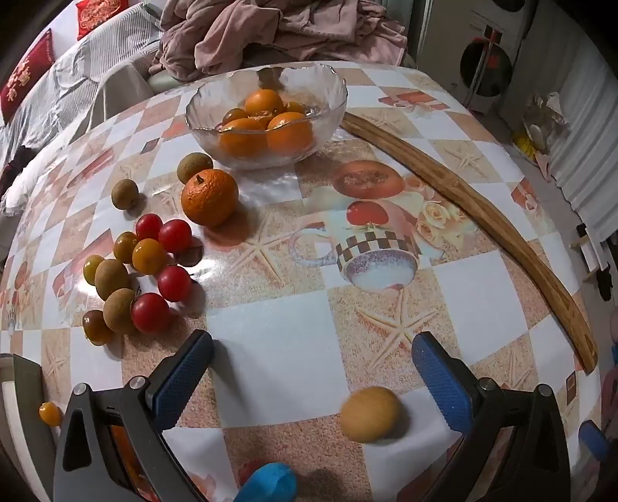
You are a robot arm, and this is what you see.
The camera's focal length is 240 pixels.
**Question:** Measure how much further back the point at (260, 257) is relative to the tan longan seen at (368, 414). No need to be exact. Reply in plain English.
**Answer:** Relative to the camera, the point at (260, 257) is deeper than the tan longan seen at (368, 414) by 2 inches.

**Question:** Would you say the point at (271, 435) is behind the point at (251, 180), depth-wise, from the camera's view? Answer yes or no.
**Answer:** no

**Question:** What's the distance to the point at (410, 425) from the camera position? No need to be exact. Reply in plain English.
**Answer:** The depth of the point at (410, 425) is 4 inches.

